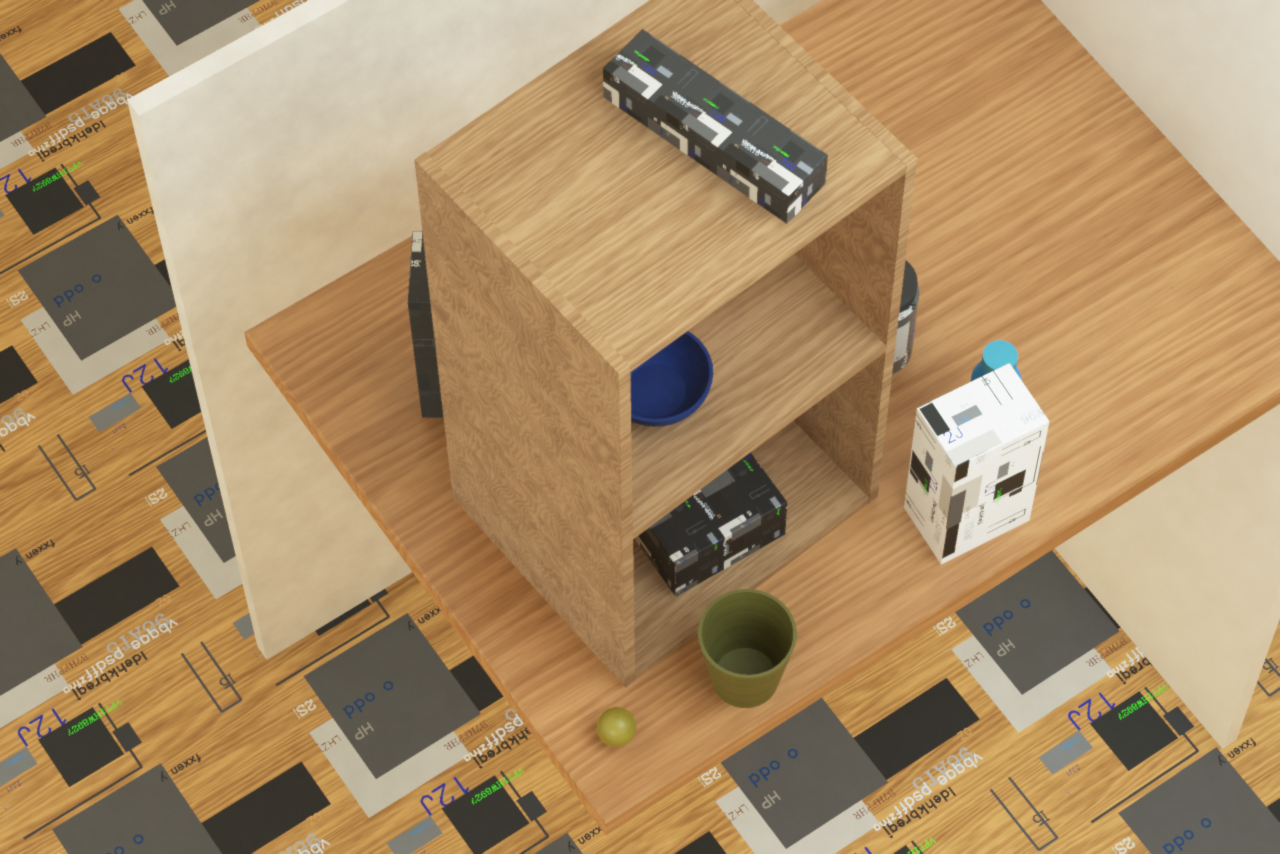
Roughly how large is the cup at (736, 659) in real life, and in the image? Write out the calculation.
Real span ≈ 9.7 cm
Endpoints: (720, 697), (765, 592)
Span in pixels = √((765 − 720)² + (697 − 592)²) = 114 px
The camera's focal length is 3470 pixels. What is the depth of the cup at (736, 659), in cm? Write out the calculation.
Distance from the camera = focal length × real span ÷ span in pixels = 3470 × 9.7 ÷ 114 = 295.3 cm
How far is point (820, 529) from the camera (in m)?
3.028
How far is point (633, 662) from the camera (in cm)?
293.5
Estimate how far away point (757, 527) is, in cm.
297.8
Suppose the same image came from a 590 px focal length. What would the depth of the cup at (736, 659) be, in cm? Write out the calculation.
Distance from the camera = focal length × real span ÷ span in pixels = 590 × 9.7 ÷ 114 = 50.2 cm
